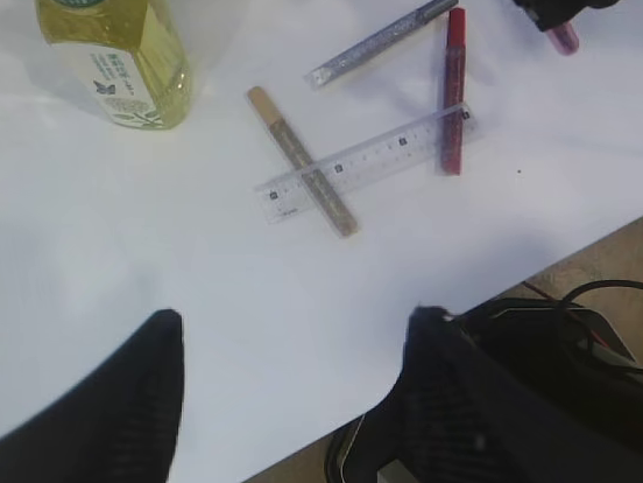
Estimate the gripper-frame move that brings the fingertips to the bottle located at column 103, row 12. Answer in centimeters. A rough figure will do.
9 cm to the left, then 5 cm up, then 20 cm forward

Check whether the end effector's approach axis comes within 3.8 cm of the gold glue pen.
nope

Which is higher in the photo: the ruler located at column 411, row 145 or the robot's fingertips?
the ruler located at column 411, row 145

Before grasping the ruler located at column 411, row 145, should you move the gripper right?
yep

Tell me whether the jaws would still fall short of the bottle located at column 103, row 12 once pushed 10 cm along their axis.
yep

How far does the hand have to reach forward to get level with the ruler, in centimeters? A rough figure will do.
30 cm

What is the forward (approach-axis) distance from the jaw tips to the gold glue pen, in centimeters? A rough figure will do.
28 cm

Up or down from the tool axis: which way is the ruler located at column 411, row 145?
down

